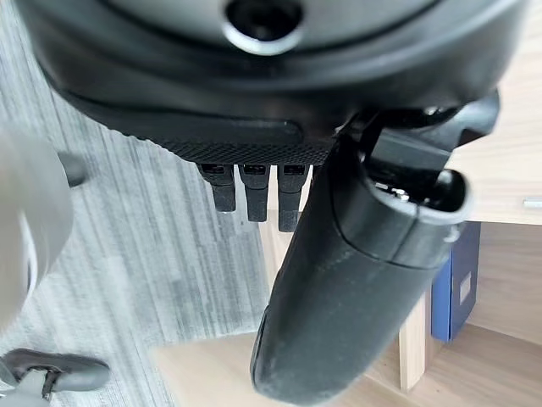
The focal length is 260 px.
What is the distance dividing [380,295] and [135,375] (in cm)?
77.7

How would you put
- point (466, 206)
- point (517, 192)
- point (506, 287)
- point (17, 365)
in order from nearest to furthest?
point (466, 206), point (517, 192), point (17, 365), point (506, 287)

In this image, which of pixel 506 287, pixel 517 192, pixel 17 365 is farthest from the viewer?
pixel 506 287

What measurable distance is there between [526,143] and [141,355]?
0.818 meters

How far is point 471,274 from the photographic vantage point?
0.605 m

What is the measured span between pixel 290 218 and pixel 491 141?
28.2 cm

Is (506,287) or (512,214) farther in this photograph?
(506,287)

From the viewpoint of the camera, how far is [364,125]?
0.056 meters

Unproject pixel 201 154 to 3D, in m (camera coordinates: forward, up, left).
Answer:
(0.097, 0.022, 0.031)

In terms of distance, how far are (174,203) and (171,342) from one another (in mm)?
358

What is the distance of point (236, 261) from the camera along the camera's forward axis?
0.747m

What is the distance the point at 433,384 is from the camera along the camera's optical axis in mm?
528

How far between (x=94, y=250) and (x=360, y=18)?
0.665 meters

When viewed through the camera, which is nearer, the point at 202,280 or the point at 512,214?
the point at 512,214

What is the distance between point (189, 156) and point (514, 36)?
9.4 centimetres

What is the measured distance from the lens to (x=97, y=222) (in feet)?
1.786

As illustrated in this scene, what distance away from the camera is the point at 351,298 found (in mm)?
60

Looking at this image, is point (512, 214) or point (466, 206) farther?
point (512, 214)

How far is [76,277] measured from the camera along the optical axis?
538 millimetres

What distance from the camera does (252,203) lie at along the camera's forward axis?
0.185 meters

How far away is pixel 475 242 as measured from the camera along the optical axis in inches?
23.59

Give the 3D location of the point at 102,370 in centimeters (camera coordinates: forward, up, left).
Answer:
(57.2, -35.1, 40.2)

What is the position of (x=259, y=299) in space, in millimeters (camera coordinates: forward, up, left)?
(813, -273, 76)
